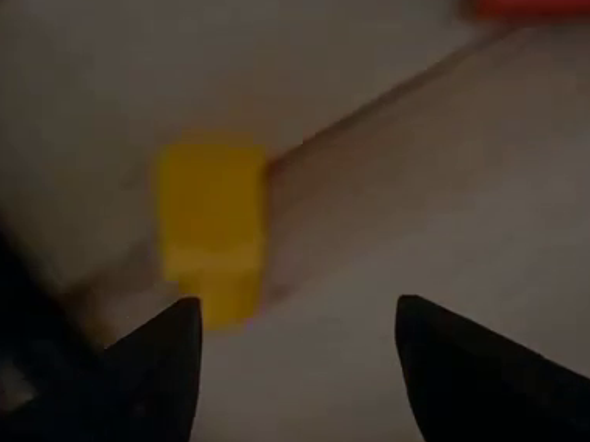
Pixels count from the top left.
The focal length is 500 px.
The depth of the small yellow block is 0.15 m.
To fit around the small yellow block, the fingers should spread 0.03 m.
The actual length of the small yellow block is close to 0.06 m.
